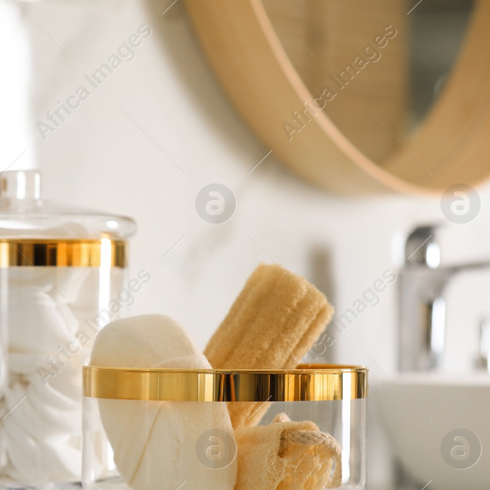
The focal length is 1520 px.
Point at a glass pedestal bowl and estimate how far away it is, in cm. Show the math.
Pixel: (223, 471)
Edge pixels: (82, 475), (362, 465)
Size in the image = sqrt((362 - 82)^2 + (475 - 465)^2) = 280 px
Physical size: about 14.7 cm
Depth = focal length * physical size / size in the image = 1520 * 14.7 / 280 = 79.8 cm
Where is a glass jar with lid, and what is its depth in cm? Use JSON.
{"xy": [8, 364], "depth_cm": 87.7}
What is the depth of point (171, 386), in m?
0.783
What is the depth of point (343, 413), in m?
0.810
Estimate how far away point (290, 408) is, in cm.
79.7
